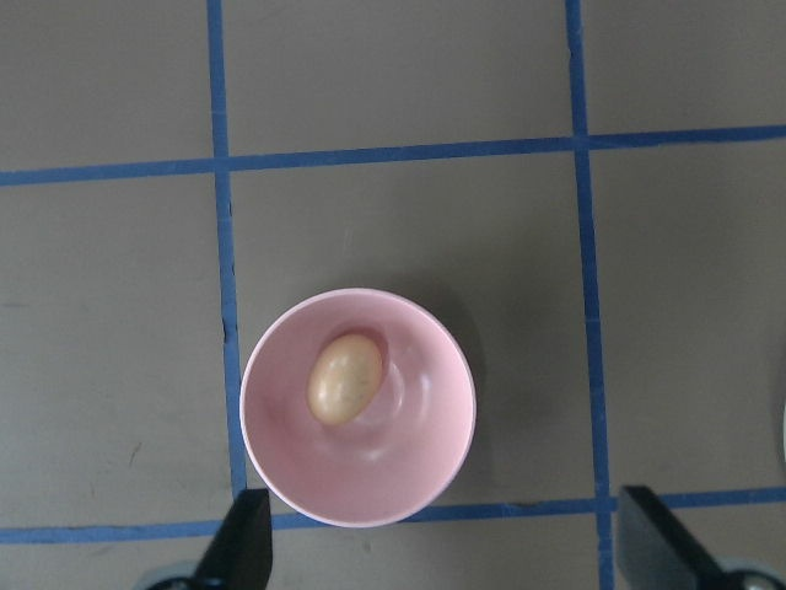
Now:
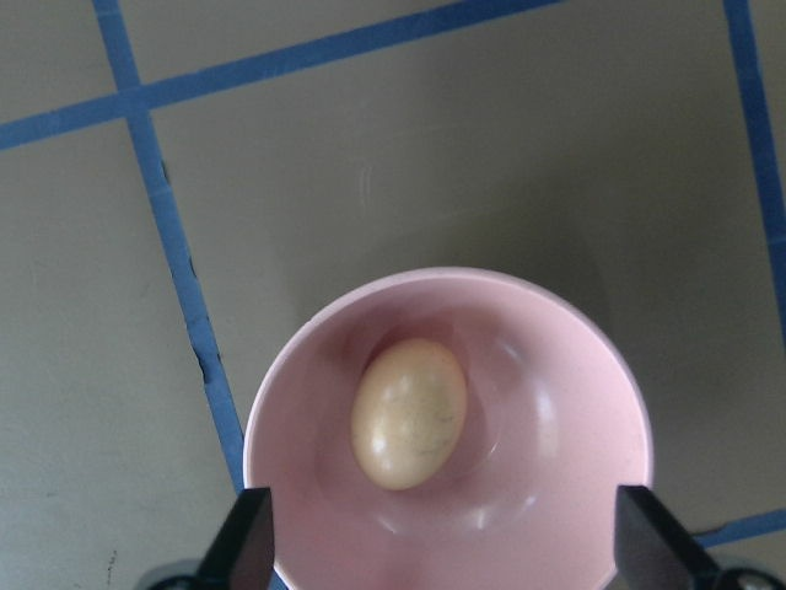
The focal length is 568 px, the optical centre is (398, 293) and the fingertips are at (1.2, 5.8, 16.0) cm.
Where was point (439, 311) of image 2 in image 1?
[377, 321]
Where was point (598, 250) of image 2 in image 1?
[481, 306]
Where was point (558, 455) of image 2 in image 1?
[427, 424]
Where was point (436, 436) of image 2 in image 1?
[356, 391]
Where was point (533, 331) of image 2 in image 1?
[427, 344]
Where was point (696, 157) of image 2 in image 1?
[548, 261]
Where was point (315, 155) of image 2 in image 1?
[321, 215]
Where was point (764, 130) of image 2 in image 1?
[591, 252]
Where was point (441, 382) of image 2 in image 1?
[366, 361]
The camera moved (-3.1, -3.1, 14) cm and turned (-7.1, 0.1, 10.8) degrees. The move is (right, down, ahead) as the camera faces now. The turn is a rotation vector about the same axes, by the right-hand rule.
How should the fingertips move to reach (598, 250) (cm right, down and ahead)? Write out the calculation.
Match in image 1: (481, 306)
Lens distortion: small
Without the rotation = (481, 306) rotated by (7.1, -0.1, -10.8) degrees = (475, 220)
Parallax in x = 475 - 598 = -123 px
Pixels from centre = 475 - 398 = 77 px
Depth = (focal length * move right - pixels from centre * move ahead) / parallax = (568 * (-3.1) - 77 * 14) / (-123) = (-1760.8 - 1078) / (-123) = -2838.8 / (-123) = 23.1 cm
Right of the camera = (x - centre x) * depth / focal length = (598 - 398) * 23.1 / 568 = 8.1 cm
Down from the camera = (y - centre y) * depth / focal length = (250 - 293) * 23.1 / 568 = -1.7 cm
From the fingertips = (right, down, depth) - fingertips = (8.1, -1.7, 23.1) - (1.2, 5.8, 16.0) = (6.9, -7.5, 7.1) cm
Between the fingers? no
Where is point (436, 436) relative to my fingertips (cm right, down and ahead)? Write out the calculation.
Match in image 1: (356, 391)
Lens distortion: small
Without the rotation = (356, 391) rotated by (7.1, -0.1, -10.8) degrees = (368, 326)
Parallax in y = 326 - 436 = -110 px
Pixels from centre = 326 - 293 = 33 px
Depth = (focal length * move down - pixels from centre * move ahead) / parallax = (568 * (-3.1) - 33 * 14) / (-110) = (-1760.8 - 462) / (-110) = -2222.8 / (-110) = 20.2 cm
Right of the camera = (x - centre x) * depth / focal length = (436 - 398) * 20.2 / 568 = 1.4 cm
Down from the camera = (y - centre y) * depth / focal length = (436 - 293) * 20.2 / 568 = 5.1 cm
From the fingertips = (right, down, depth) - fingertips = (1.4, 5.1, 20.2) - (1.2, 5.8, 16.0) = (0.2, -0.7, 4.2) cm
Between the fingers? no
